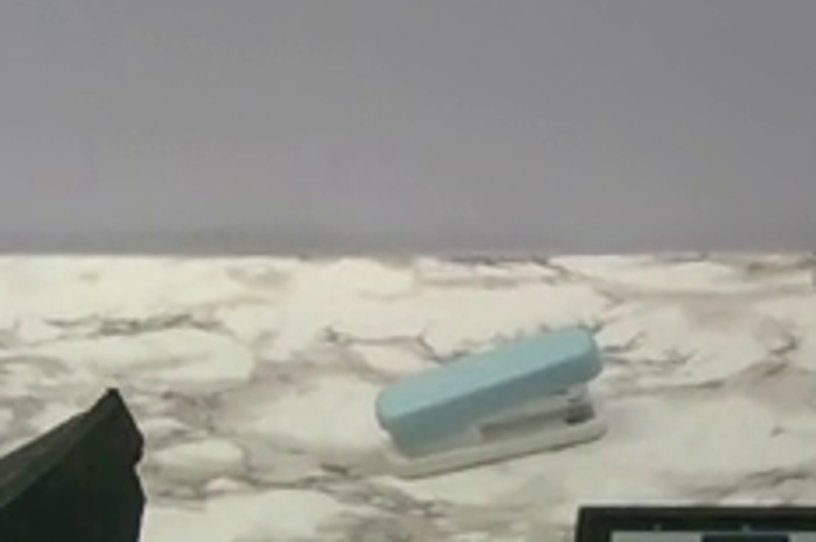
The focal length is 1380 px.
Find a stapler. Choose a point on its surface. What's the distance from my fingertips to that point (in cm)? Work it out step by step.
Where the fingertips would meet: pixel (527, 441), depth ≈ 14.9 cm
Stapler: pixel (509, 400), depth ≈ 62.8 cm
Forward = object depth − fingertip depth = 62.8 − 14.9 = 47.9 cm
Right of the fingertips ≈ -2.8 cm
Down from the fingertips ≈ 4.5 cm
Straight-line distance = √(forward² + right² + down²) = √(47.9² + (-2.8)² + 4.5²) = 48.2 cm
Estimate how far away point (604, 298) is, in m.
0.763
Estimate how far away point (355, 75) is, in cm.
77.1
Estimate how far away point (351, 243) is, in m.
0.827
